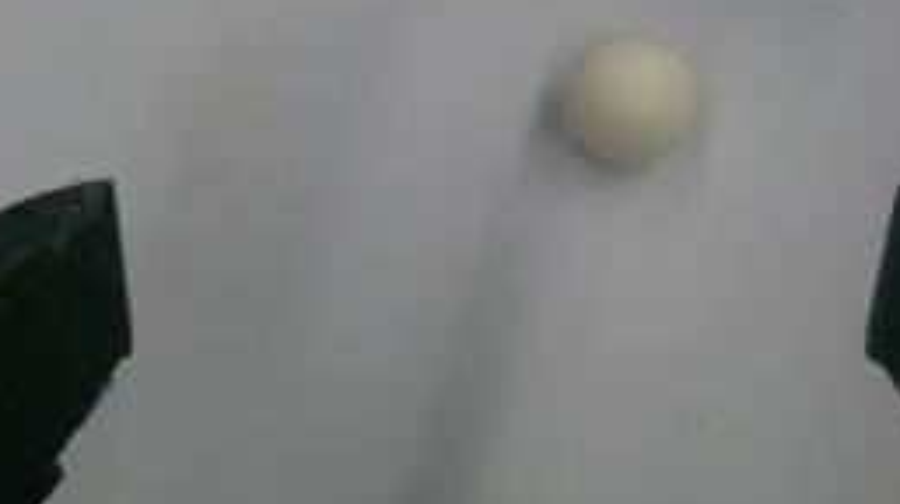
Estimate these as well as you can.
Prompt: Before I do anything, I need to know how wide the white ball at (635, 82) is. Tell me briefly.
Response: The width of the white ball at (635, 82) is 39 millimetres.

Prompt: Guess how far the white ball at (635, 82) is from the lens. Tell me briefly.
Response: The distance between the lens and the white ball at (635, 82) is 221 millimetres.

